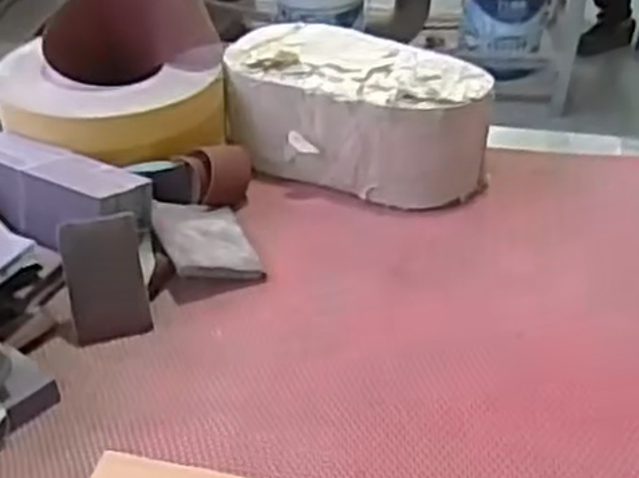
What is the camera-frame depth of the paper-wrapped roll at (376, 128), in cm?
92.9
